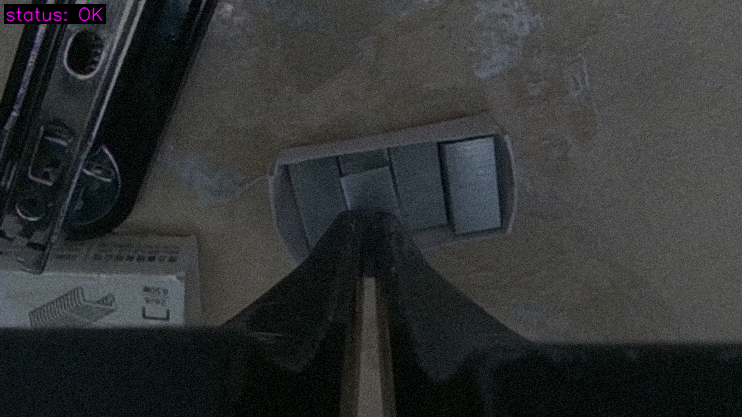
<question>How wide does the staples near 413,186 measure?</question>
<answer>1.1 cm</answer>
